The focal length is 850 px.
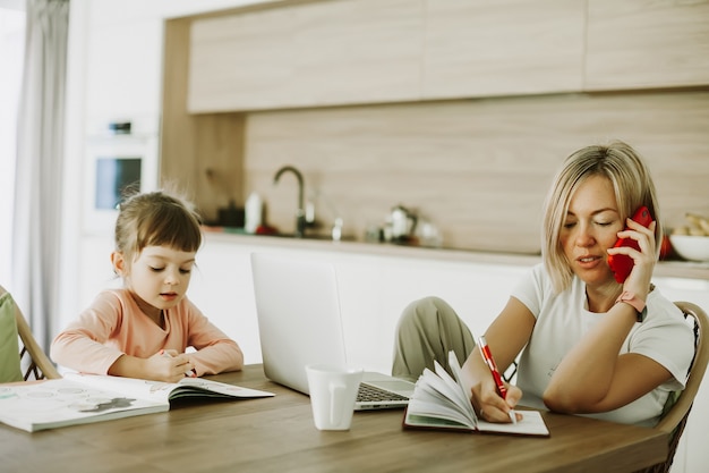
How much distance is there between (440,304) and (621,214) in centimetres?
51

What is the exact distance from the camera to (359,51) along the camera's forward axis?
401 cm

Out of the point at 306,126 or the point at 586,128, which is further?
the point at 306,126

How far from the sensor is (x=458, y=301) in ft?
11.2

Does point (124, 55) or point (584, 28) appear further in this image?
point (124, 55)

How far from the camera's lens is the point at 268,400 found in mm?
1542

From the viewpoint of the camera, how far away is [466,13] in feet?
11.9

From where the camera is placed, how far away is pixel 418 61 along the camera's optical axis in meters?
3.80

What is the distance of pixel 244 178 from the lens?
5062 mm

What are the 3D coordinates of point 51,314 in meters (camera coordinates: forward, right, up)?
(5.02, -1.79, -0.46)

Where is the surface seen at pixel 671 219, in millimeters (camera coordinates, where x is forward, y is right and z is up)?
(3412, 1268, 68)

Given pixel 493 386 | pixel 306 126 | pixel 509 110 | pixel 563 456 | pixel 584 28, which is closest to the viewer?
pixel 563 456

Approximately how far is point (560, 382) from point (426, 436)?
392 mm

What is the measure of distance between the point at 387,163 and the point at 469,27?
37.8 inches

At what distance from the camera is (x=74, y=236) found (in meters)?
5.01

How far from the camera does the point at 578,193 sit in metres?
1.81

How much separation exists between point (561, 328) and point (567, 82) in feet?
5.61

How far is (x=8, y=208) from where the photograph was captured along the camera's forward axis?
4.91 metres

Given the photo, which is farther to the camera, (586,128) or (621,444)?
(586,128)

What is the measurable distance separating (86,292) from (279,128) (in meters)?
1.47

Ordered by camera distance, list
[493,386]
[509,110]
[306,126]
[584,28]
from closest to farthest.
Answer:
[493,386] → [584,28] → [509,110] → [306,126]

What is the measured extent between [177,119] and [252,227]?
2.39 feet

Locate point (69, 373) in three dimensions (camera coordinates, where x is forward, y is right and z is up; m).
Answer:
(1.65, -0.55, -0.27)
